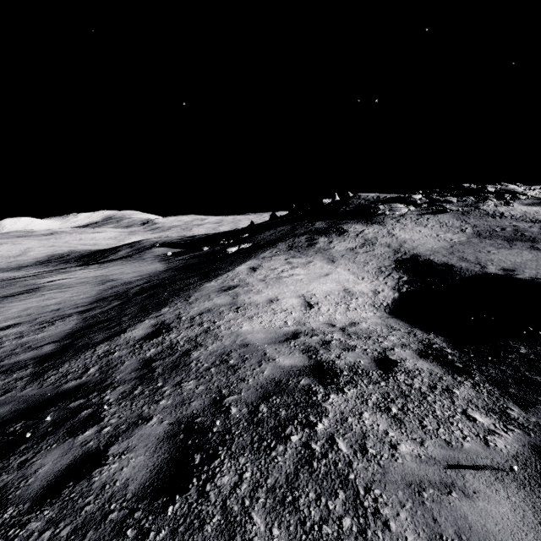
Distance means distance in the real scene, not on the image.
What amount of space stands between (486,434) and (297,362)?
92.8 inches

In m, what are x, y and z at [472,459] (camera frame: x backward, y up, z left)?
(-2.30, -1.61, -1.72)

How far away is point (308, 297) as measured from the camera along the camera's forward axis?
8.41 metres

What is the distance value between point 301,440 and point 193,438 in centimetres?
114

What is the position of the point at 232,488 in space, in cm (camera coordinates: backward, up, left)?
(-222, -179, 32)

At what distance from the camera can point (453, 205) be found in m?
23.0

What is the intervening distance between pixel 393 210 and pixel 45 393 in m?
25.3

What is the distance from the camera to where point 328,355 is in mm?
4617

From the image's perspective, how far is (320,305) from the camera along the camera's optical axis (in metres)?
7.94

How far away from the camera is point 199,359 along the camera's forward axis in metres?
4.77

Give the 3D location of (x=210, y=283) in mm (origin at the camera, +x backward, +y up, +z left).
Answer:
(-9812, -475, 2162)

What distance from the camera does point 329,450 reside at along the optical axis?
248 cm

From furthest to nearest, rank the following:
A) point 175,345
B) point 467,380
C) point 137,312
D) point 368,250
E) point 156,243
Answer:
point 156,243 → point 368,250 → point 137,312 → point 175,345 → point 467,380

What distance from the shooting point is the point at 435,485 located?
80.0 inches

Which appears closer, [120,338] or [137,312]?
[120,338]

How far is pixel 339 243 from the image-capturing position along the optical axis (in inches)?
660

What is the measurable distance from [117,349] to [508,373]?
684cm

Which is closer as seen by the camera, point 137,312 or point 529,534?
point 529,534

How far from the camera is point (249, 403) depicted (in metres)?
3.32

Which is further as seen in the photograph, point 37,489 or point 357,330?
point 357,330

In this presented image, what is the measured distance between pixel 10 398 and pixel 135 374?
189 cm

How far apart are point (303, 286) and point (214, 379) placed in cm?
588

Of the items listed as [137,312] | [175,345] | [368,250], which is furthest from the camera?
[368,250]
